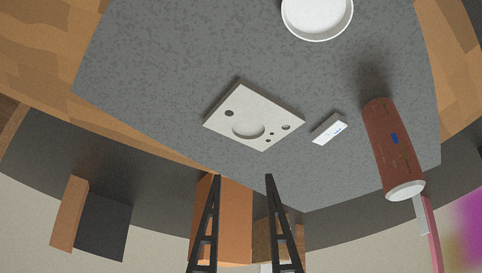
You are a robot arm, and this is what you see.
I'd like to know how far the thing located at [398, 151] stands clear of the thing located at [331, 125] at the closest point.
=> Around 0.023 m.
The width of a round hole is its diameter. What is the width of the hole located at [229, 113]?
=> Around 0.012 m.
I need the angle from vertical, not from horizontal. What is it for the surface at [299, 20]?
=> Around 90°.
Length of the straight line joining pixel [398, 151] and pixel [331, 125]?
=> Around 0.106 m.
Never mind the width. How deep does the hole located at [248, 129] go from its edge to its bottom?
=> Around 0.007 m.
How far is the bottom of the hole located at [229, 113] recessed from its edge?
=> Around 0.009 m.
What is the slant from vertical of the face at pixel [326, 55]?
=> Around 90°.
